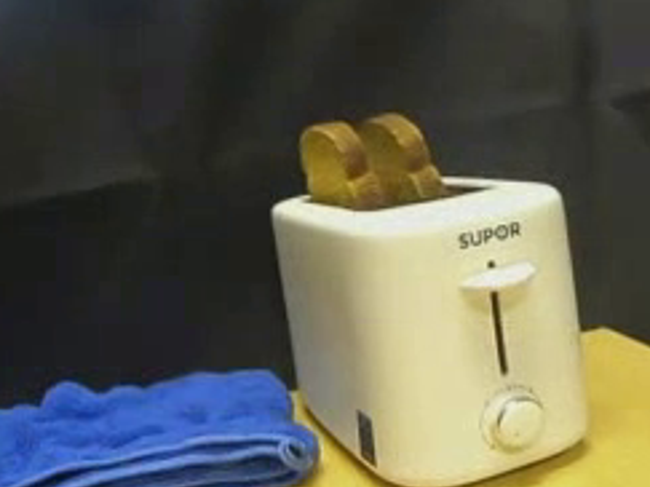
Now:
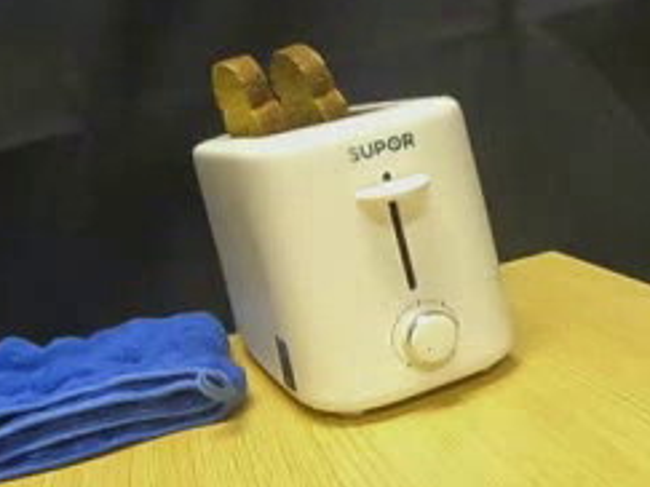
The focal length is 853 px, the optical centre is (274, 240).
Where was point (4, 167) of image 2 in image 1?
[74, 207]
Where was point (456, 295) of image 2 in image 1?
[543, 382]
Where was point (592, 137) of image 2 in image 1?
out of view
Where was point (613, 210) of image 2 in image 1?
out of view
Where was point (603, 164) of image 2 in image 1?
out of view
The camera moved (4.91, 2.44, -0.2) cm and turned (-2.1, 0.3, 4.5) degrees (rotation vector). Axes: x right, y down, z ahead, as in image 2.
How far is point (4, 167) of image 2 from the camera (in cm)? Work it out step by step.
In image 1: (74, 207)
Lens distortion: too large to triangulate
Depth by eye ≈ 61.0 cm
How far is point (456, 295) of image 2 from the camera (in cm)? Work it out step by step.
In image 1: (543, 382)
Lens distortion: too large to triangulate
Depth by eye ≈ 43.4 cm
